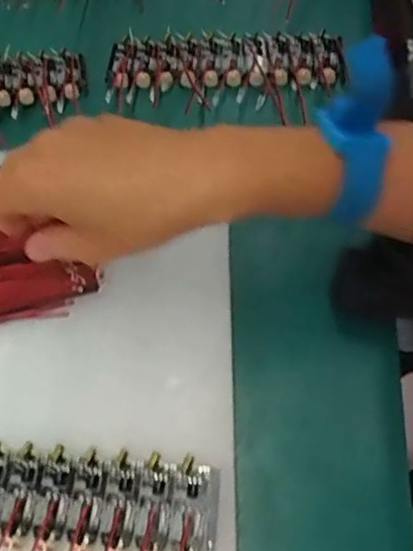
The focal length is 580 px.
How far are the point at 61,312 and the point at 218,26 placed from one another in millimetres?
241

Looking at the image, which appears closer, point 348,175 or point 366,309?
point 348,175

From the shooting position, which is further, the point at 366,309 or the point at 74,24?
the point at 74,24

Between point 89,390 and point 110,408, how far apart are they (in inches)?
0.58

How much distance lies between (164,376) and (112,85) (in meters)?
0.214

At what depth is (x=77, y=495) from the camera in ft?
0.887

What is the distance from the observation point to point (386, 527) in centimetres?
28.7

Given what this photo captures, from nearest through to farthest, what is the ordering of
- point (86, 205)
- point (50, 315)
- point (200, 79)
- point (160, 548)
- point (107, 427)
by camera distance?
point (86, 205) → point (160, 548) → point (107, 427) → point (50, 315) → point (200, 79)

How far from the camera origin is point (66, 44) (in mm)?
423

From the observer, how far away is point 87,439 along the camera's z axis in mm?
281

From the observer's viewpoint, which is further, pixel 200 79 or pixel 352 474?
pixel 200 79

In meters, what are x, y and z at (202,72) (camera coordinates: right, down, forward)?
(-0.003, -0.141, 0.397)

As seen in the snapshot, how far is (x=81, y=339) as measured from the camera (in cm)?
30.7

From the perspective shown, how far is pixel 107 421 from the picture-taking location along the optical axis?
28.5cm

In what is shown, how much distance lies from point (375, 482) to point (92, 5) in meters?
0.385

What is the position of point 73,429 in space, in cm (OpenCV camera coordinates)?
(-6.5, 7.5, 28.4)

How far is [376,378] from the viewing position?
30.6cm

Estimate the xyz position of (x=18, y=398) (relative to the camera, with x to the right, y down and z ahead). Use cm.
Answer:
(-9.5, 6.2, 29.2)

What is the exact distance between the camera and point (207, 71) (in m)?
0.397

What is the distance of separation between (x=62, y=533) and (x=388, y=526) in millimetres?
154

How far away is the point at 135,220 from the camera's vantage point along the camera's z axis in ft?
0.764

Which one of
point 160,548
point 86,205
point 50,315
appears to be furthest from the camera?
point 50,315

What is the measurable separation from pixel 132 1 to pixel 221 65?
0.099 m
